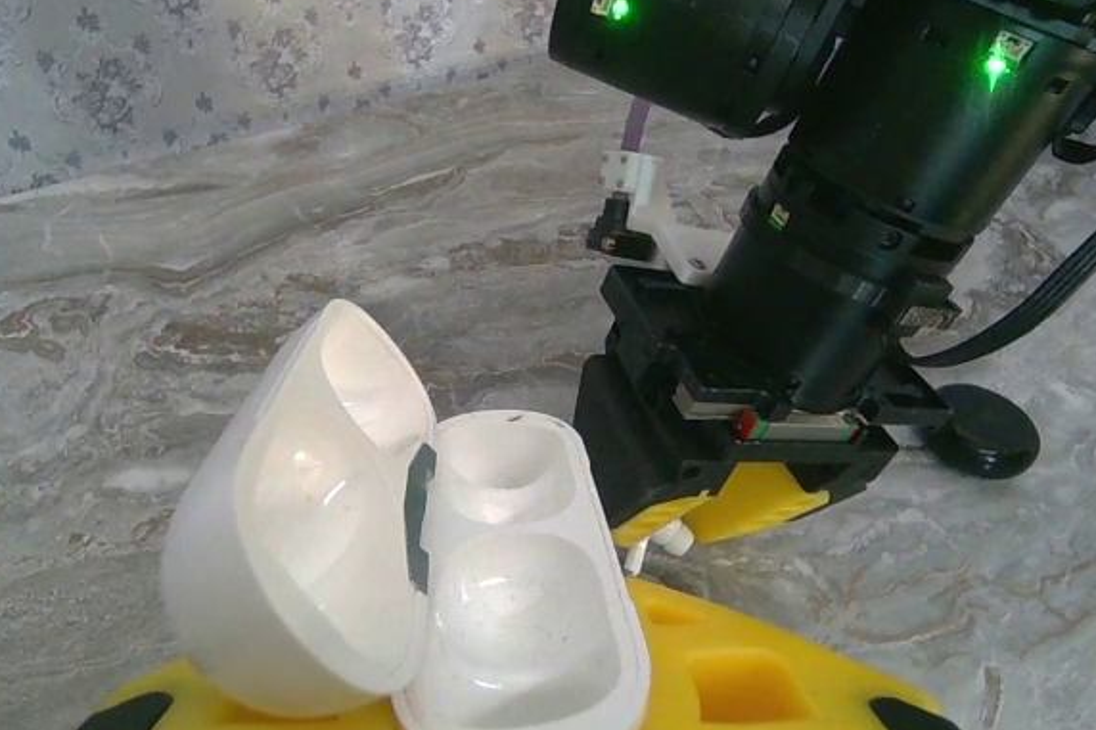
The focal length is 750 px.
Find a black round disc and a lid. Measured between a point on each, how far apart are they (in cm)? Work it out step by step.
Black round disc: at (989, 441), depth ≈ 32.8 cm
Lid: at (292, 556), depth ≈ 6.3 cm
Offset in the image plane ≈ 23.7 cm
Depth offset = 32.8 − 6.3 = 26.5 cm
Distance = √(offset in the image plane² + depth offset²) = √(23.7² + 26.5²) = 35.6 cm
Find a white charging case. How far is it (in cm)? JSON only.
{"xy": [338, 577], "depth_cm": 6.5}
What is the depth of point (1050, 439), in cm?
35.5
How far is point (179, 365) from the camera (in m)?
0.349
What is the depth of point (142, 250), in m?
0.411
